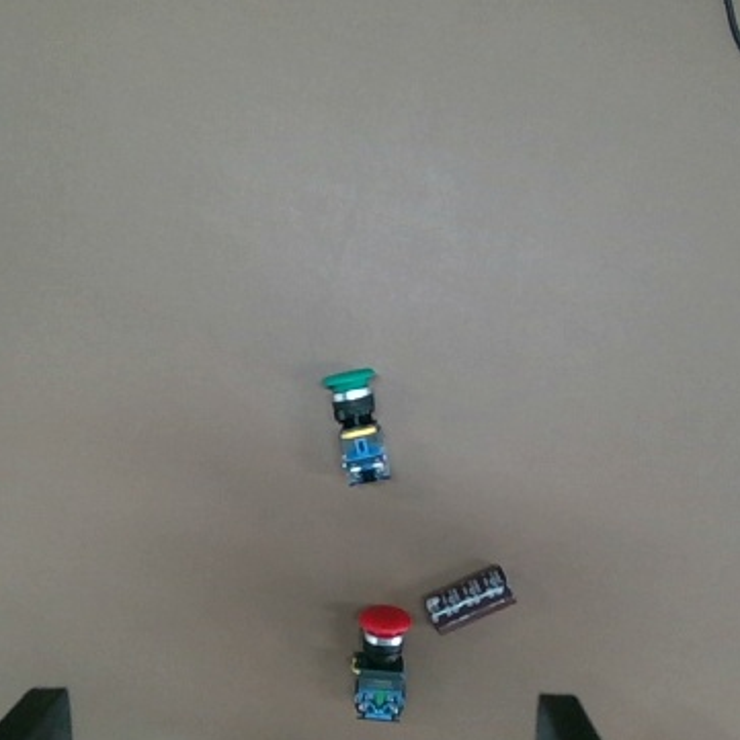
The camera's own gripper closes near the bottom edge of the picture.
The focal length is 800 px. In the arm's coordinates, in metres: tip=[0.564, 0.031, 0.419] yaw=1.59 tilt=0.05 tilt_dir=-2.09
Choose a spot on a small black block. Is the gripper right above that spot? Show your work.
Small black block: at (472, 595)
Going straight down, the gripper lands at: (367, 461)
Gap right in the image ~ 0.074 m
Gap up in the image ~ -0.097 m
Image right, in the arm's axes = (cos(yaw), sin(yaw)) = (cos(1.59), sin(1.59)) = (-0.019, 1.000)
Image up, in the arm's axes = (-sin(yaw), cos(yaw)) = (-1.000, -0.019)
Move = gap right * image right + gap up * image up = 0.074 * (-0.019, 1.000) + (-0.097) * (-1.000, -0.019) = (0.096, 0.076) m
New position = tip + move = (0.564, 0.031) + (0.096, 0.076) = (0.660, 0.107) m
Length of the move = sqrt(0.096**2 + 0.076**2) = 0.122 m
Lined up (within 0.02 m)? 0.122 >= 0.02, so no
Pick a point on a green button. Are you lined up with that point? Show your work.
Green button: at (355, 425)
Going straight down, the gripper lands at: (367, 461)
Gap right in the image ~ -0.008 m
Gap up in the image ~ 0.025 m
Image right, in the arm's axes = (cos(yaw), sin(yaw)) = (cos(1.59), sin(1.59)) = (-0.019, 1.000)
Image up, in the arm's axes = (-sin(yaw), cos(yaw)) = (-1.000, -0.019)
Move = gap right * image right + gap up * image up = -0.008 * (-0.019, 1.000) + 0.025 * (-1.000, -0.019) = (-0.025, -0.008) m
New position = tip + move = (0.564, 0.031) + (-0.025, -0.008) = (0.539, 0.023) m
Length of the move = sqrt((-0.025)**2 + (-0.008)**2) = 0.026 m
Lined up (within 0.02 m)? 0.026 >= 0.02, so no
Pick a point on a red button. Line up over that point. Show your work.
Red button: at (380, 656)
Going straight down, the gripper lands at: (367, 461)
Gap right in the image ~ 0.008 m
Gap up in the image ~ -0.142 m
Image right, in the arm's axes = (cos(yaw), sin(yaw)) = (cos(1.59), sin(1.59)) = (-0.019, 1.000)
Image up, in the arm's axes = (-sin(yaw), cos(yaw)) = (-1.000, -0.019)
Move = gap right * image right + gap up * image up = 0.008 * (-0.019, 1.000) + (-0.142) * (-1.000, -0.019) = (0.142, 0.011) m
New position = tip + move = (0.564, 0.031) + (0.142, 0.011) = (0.706, 0.042) m
Length of the move = sqrt(0.142**2 + 0.011**2) = 0.142 m
Lined up already (within 0.02 m)? 0.142 >= 0.02, so no
